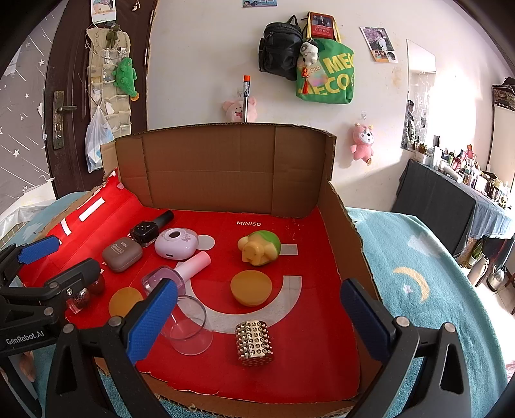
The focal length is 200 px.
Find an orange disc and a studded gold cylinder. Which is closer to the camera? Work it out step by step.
Orange disc: at (251, 286), depth ~ 16.9 cm
Studded gold cylinder: at (253, 338), depth ~ 12.0 cm
Compare the depths: 12.0 < 16.9
Answer: studded gold cylinder
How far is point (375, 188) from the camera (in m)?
1.197
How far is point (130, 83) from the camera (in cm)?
67.8
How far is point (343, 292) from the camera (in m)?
0.100
